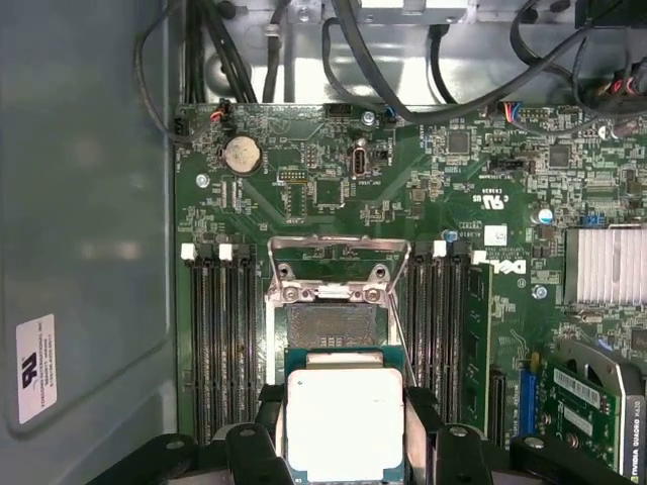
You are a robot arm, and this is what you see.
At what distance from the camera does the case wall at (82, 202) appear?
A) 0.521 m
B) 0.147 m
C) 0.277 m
B) 0.147 m
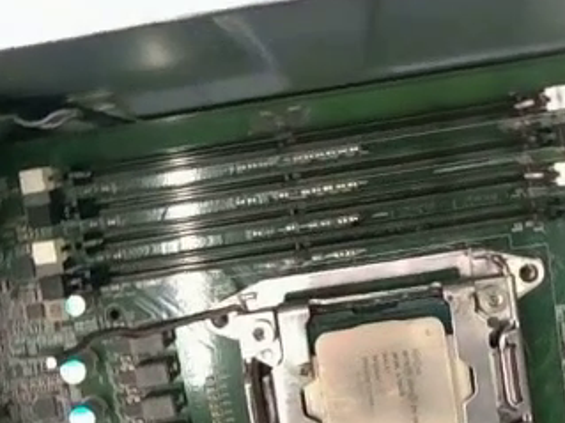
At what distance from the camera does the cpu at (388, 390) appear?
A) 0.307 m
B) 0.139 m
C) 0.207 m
C) 0.207 m
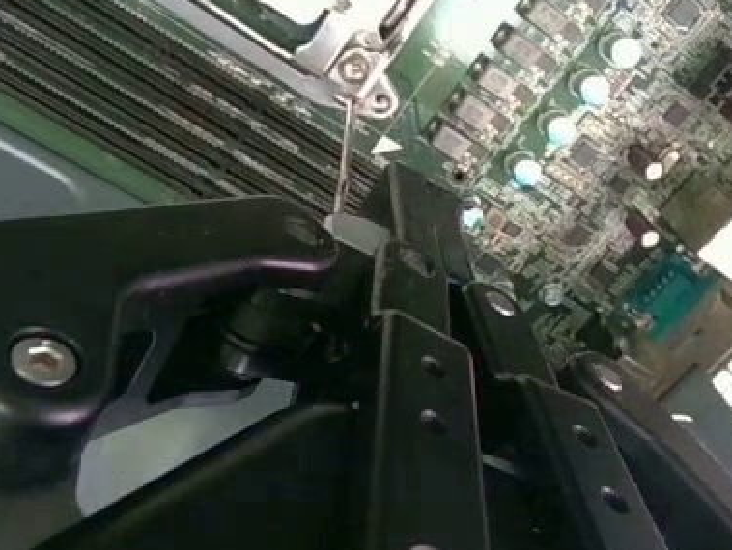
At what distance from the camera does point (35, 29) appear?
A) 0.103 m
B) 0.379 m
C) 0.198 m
C) 0.198 m
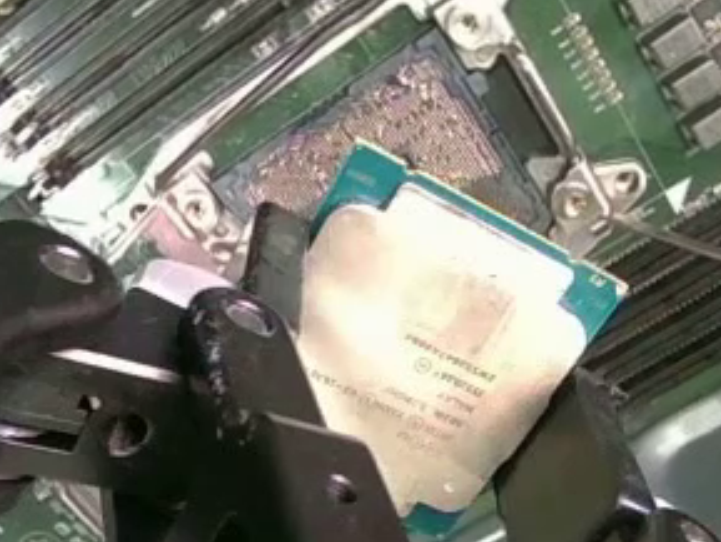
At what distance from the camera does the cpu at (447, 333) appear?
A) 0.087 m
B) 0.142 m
B) 0.142 m
